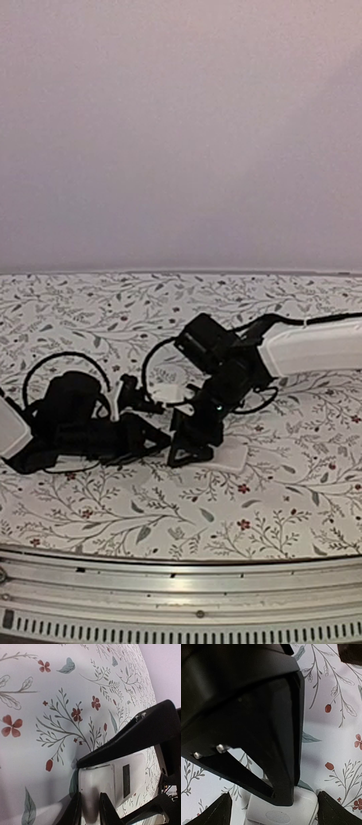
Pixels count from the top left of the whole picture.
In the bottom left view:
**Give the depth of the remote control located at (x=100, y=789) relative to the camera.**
approx. 97 millimetres

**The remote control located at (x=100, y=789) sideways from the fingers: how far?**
right by 8 millimetres

